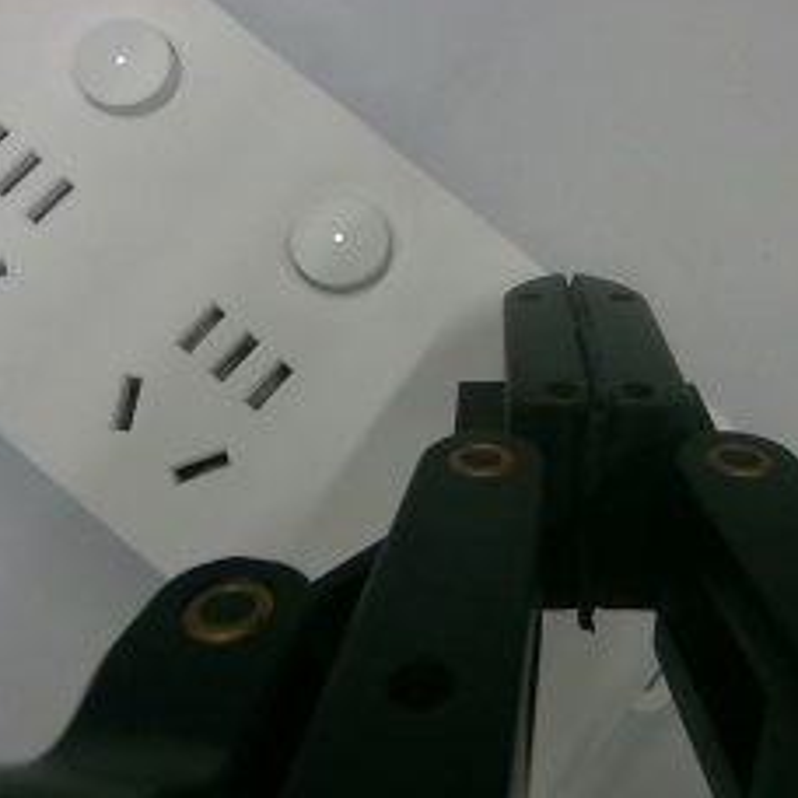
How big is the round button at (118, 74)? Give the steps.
Physical size ≈ 1.4 cm
Edge pixels: (93, 100), (160, 33)
Size in the image = √((160 − 93)² + (100 − 33)²) = 95 px
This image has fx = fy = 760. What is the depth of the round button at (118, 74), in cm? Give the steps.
Distance from the camera = focal length × physical size ÷ size in the image = 760 × 1.4 ÷ 95 = 11.2 cm
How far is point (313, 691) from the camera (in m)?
0.06
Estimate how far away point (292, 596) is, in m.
0.06
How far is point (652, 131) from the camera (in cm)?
15.2
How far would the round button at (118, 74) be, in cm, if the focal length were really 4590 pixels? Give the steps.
Distance from the camera = focal length × physical size ÷ size in the image = 4590 × 1.4 ÷ 95 = 67.6 cm
